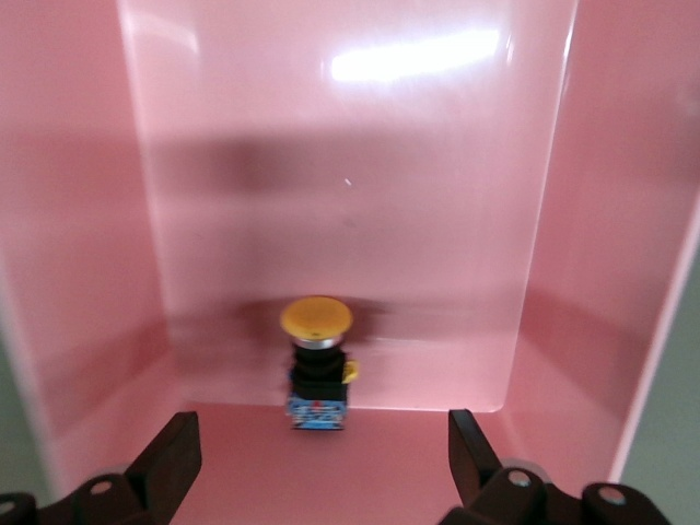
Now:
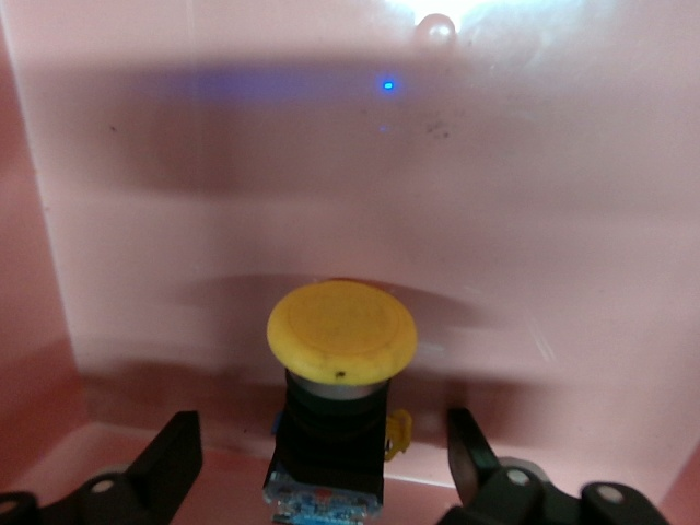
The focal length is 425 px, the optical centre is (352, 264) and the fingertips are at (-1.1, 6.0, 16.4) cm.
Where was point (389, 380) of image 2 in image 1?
[340, 336]
